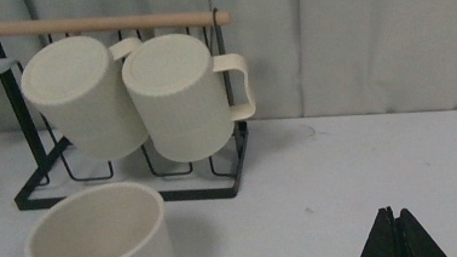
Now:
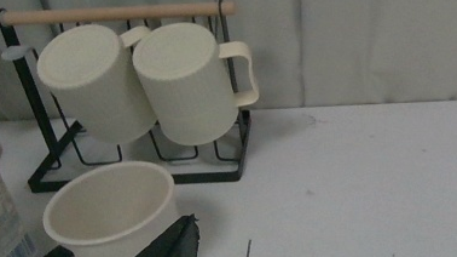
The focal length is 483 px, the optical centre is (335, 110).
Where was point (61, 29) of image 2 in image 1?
[49, 40]
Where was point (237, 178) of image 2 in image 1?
[233, 195]
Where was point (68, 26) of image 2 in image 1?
[56, 36]
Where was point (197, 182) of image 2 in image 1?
[192, 199]
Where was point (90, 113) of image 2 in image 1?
[77, 129]
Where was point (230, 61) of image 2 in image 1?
[225, 73]
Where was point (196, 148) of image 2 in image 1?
[190, 164]
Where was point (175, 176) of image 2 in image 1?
[169, 193]
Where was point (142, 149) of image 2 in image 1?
[134, 164]
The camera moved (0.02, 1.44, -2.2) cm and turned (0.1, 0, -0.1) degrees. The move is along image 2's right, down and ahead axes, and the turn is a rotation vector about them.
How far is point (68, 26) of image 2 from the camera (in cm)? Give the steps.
Match in image 1: (56, 36)
Lens distortion: small
Corrected for the turn = (56, 36) rotated by (-0.1, 0, 0.1) degrees = (56, 36)
Shift in x = 56 − 68 = -12 px
Pixels from centre = 56 − 335 = -279 px
Depth = (focal length × move right − pixels from centre × move ahead) ÷ shift = (483 × 0.02 − (-279) × (-2.2)) ÷ (-12) = (9.66 − 613.8) ÷ (-12) = -604.14 ÷ (-12) = 50.3 cm
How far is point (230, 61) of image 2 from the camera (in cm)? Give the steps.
Match in image 1: (225, 73)
Lens distortion: small
Corrected for the turn = (225, 73) rotated by (-0.1, 0, 0.1) degrees = (225, 74)
Shift in y = 74 − 61 = 13 px
Pixels from centre = 74 − 110 = -36 px
Depth = (focal length × move down − pixels from centre × move ahead) ÷ shift = (483 × 1.44 − (-36) × (-2.2)) ÷ 13 = (695.52 − 79.2) ÷ 13 = 616.32 ÷ 13 = 47.4 cm
